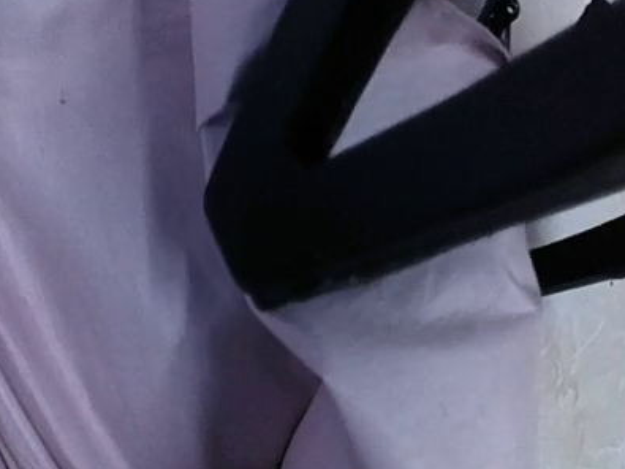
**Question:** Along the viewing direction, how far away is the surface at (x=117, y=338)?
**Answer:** 11.1 centimeters

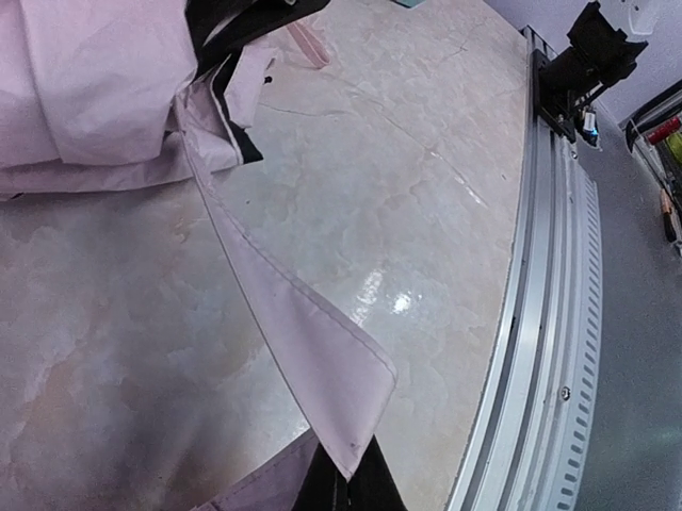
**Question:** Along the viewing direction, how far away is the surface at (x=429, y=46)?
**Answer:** 30.9 centimeters

